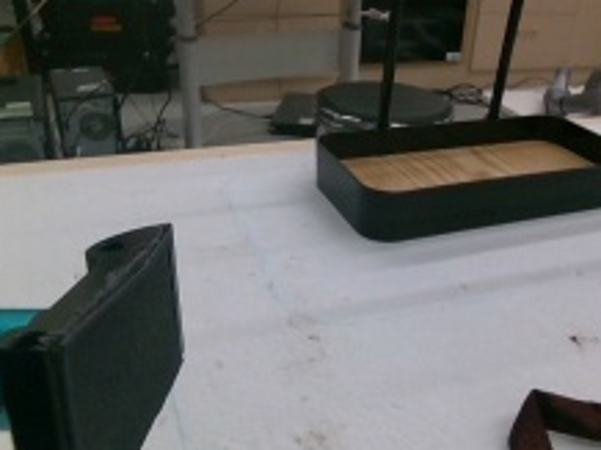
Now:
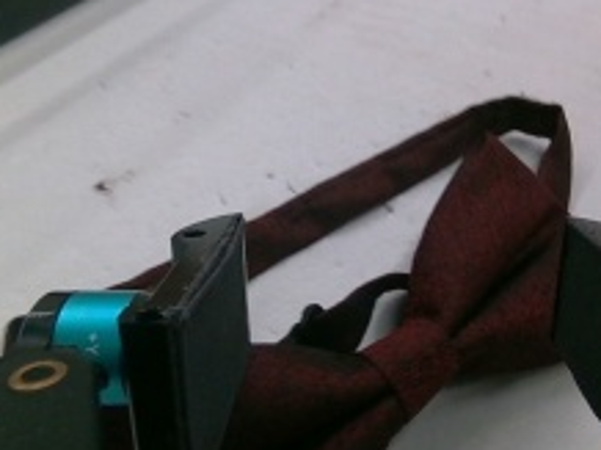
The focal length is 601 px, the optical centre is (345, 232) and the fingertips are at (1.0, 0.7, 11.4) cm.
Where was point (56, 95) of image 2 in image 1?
[546, 268]
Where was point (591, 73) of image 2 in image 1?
out of view
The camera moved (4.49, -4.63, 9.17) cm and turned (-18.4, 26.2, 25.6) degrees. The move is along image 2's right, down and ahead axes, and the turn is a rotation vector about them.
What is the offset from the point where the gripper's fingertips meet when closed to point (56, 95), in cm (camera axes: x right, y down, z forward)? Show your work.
Same point in image 1: (546, 268)
Lens distortion: small
Without the rotation = (546, 268) rotated by (18.4, -26.2, -25.6) degrees = (225, 47)
Shift in x = 225 - 56 = 169 px
Pixels from centre = 225 - 345 = -120 px
Depth = (focal length · move right - pixels from centre · move ahead) / shift = (601 · 4.49 - (-120) · 9.17) / 169 = (2698.49 - (-1100.4)) / 169 = 3798.89 / 169 = 22.5 cm
Right of the camera = (x - centre x) · depth / focal length = (56 - 345) · 22.5 / 601 = -10.8 cm
Down from the camera = (y - centre y) · depth / focal length = (95 - 232) · 22.5 / 601 = -5.1 cm
From the fingertips = (right, down, depth) - fingertips = (-10.8, -5.1, 22.5) - (1.0, 0.7, 11.4) = (-11.8, -5.8, 11.1) cm
Between the fingers? no
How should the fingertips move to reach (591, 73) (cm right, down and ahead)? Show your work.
Same point in image 1: out of view, so can't triangulate
Estimated depth ≈ 22.4 cm
Right of the camera = (x - centre x) · depth / focal length = (591 - 345) · 22.4 / 601 = 9.2 cm
Down from the camera = (y - centre y) · depth / focal length = (73 - 232) · 22.4 / 601 = -5.9 cm
From the fingertips = (right, down, depth) - fingertips = (9.2, -5.9, 22.4) - (1.0, 0.7, 11.4) = (8.2, -6.6, 11.0) cm
Between the fingers? no
